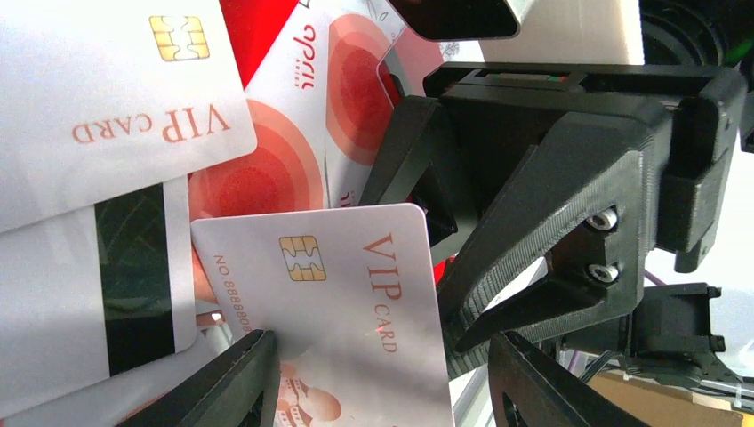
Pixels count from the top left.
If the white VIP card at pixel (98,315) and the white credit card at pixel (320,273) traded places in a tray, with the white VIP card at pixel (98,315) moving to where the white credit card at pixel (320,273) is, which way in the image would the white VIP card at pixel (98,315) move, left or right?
right
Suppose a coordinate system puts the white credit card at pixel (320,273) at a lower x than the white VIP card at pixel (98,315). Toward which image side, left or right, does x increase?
left
